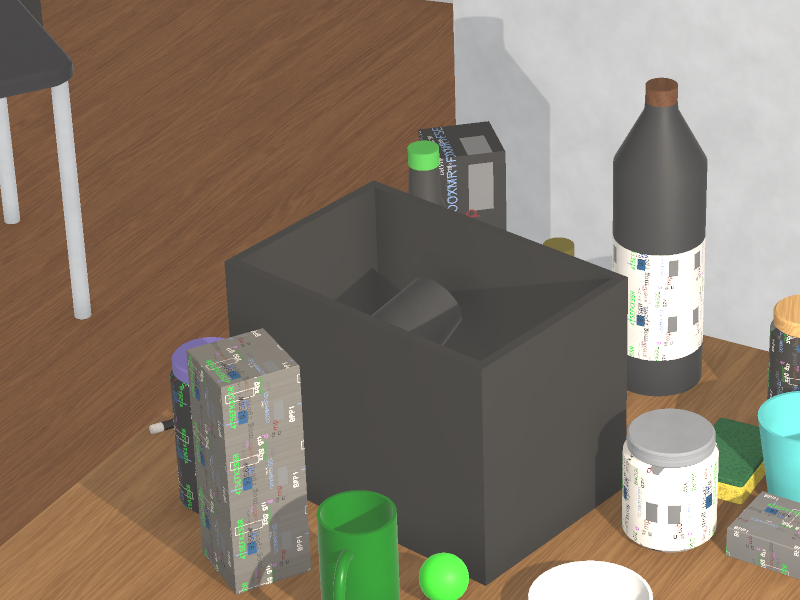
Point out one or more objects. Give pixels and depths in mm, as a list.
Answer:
- box [249,459]: 2345 mm
- jar [670,480]: 2394 mm

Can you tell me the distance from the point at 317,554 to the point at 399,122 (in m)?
2.819

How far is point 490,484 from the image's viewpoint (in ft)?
7.741

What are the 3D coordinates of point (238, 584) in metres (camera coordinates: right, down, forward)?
(-0.140, 0.247, 2.400)

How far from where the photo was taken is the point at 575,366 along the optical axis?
2403 millimetres

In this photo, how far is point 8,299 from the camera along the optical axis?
15.328 feet

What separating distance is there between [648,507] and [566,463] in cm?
8.3

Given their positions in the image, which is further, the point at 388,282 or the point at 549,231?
the point at 549,231

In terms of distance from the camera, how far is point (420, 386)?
7.731 ft

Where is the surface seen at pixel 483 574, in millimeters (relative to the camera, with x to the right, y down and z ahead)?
(73, 238, 2400)

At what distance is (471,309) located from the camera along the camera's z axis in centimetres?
256.3

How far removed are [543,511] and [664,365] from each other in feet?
0.903

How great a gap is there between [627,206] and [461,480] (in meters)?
0.358

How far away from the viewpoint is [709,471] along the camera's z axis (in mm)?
2406

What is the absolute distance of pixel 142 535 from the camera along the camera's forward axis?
2.487 metres

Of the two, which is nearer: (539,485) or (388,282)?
(539,485)

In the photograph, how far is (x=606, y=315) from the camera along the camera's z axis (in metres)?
2.416

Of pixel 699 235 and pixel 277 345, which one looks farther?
pixel 699 235
